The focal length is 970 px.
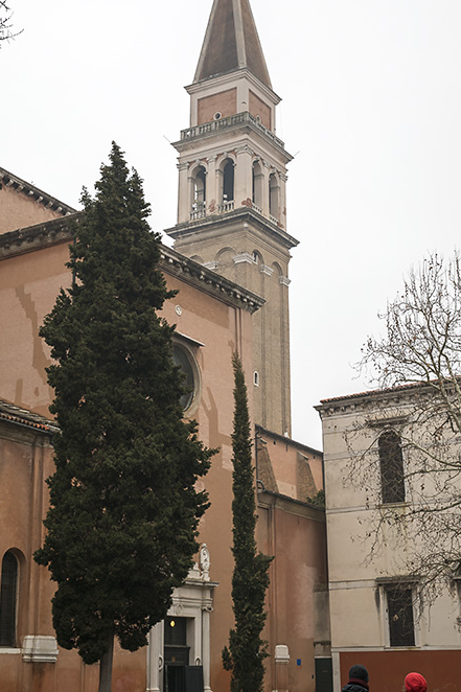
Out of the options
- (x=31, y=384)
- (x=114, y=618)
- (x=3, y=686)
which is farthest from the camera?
(x=31, y=384)

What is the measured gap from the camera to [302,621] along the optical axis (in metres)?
32.0

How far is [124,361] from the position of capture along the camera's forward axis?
54.7 ft

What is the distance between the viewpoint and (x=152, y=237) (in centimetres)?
1794

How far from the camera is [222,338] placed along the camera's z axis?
2926 cm

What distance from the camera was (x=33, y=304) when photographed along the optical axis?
2485 centimetres

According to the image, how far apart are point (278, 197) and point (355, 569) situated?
3006cm

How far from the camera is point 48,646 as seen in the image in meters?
21.1

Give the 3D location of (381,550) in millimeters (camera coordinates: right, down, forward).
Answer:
(4906, 6662, 31613)

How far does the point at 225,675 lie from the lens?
2650 cm

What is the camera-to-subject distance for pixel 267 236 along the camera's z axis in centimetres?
5483

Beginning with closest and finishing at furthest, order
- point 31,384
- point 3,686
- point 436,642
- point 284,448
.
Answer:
point 3,686
point 31,384
point 436,642
point 284,448

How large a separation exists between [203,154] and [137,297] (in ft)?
132

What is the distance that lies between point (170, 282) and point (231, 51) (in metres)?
34.2

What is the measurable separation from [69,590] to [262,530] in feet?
49.9

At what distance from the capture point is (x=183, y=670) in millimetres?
25247

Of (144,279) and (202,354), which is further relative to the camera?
(202,354)

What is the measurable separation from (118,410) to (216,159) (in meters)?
40.9

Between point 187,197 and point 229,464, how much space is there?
1198 inches

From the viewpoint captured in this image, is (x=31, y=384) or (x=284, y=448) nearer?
(x=31, y=384)

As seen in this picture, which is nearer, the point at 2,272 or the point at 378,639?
the point at 2,272

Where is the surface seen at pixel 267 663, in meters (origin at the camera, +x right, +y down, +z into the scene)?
(1.08, 9.36, 28.57)

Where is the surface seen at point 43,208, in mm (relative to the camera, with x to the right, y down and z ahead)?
(-5787, -4252, 29795)
